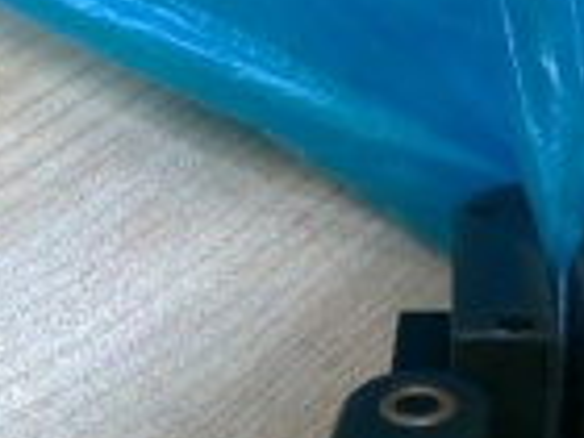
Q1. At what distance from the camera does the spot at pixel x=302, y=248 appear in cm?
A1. 11.5 centimetres

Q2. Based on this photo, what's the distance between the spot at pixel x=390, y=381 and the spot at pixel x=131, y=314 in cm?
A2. 4.9 centimetres

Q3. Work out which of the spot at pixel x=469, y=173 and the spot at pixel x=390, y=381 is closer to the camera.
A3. the spot at pixel x=390, y=381

